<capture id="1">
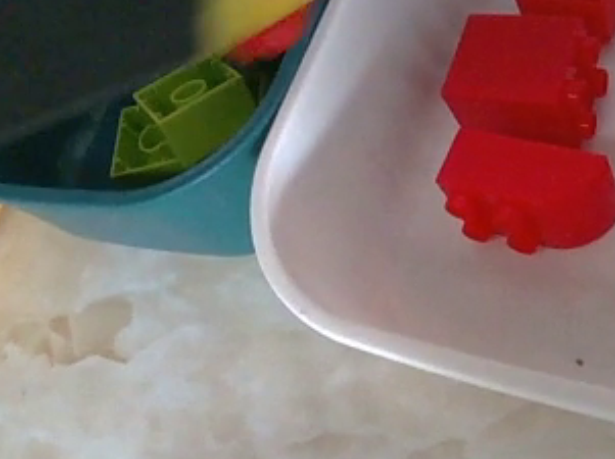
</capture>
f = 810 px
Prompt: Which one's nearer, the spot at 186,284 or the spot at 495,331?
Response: spot at 495,331

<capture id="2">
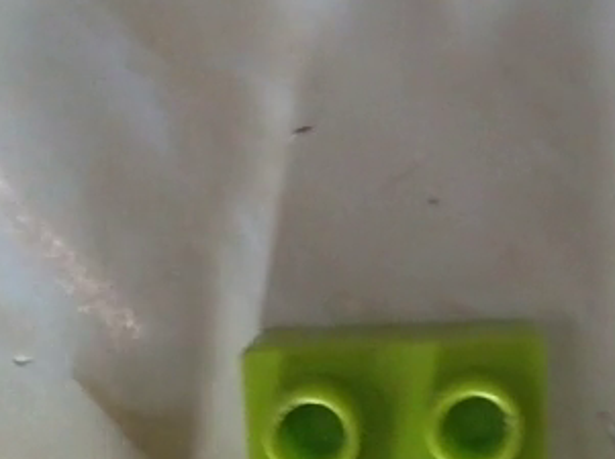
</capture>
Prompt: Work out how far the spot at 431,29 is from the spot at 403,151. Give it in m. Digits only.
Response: 0.014

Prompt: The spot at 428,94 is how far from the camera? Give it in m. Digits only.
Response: 0.088

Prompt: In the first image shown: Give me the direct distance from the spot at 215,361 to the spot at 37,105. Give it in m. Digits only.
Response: 0.205

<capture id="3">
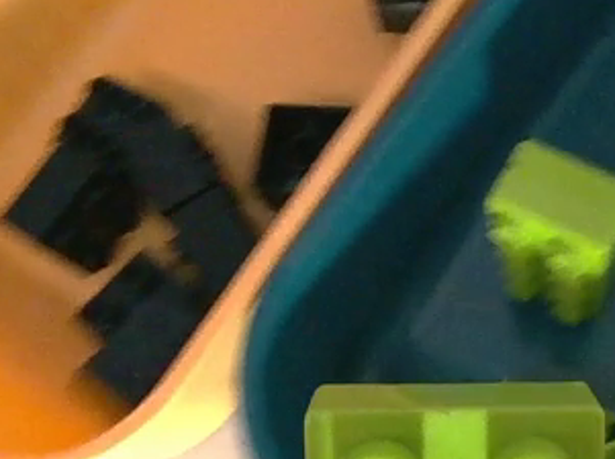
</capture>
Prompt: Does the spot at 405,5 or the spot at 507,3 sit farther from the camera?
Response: spot at 405,5

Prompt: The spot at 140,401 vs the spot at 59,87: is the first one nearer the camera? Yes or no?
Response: yes

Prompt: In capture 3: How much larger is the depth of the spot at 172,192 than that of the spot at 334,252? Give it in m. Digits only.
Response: 0.047

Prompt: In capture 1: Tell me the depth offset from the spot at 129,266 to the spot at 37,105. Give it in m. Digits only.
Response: -0.236

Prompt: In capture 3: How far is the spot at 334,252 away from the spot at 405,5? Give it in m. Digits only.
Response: 0.109

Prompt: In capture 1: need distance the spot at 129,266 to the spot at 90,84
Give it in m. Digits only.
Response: 0.240

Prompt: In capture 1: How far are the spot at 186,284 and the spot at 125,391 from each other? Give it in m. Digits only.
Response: 0.044

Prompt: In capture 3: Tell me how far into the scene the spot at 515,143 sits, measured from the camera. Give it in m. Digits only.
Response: 0.260

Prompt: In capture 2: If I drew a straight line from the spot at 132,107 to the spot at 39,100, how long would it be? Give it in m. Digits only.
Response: 0.010

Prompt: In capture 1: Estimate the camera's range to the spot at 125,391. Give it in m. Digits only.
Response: 0.300

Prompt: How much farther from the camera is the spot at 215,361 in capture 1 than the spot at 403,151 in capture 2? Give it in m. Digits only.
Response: 0.198

